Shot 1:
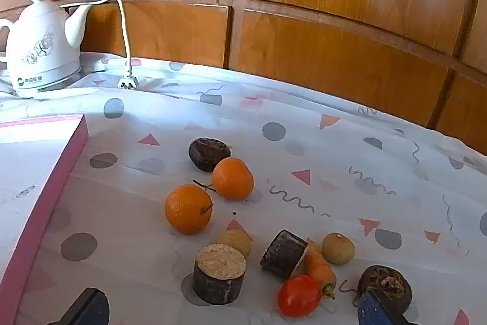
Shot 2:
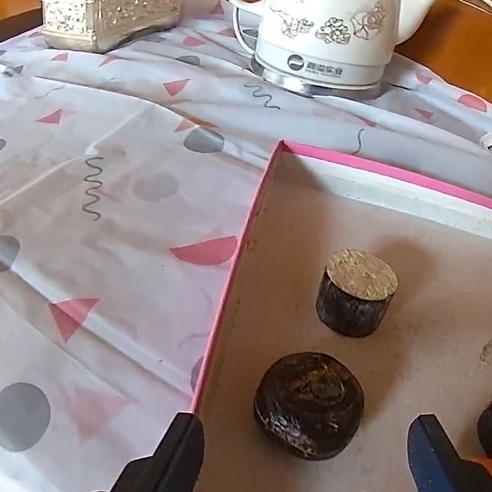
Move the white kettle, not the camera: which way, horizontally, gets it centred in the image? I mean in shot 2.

left

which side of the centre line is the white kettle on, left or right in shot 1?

left

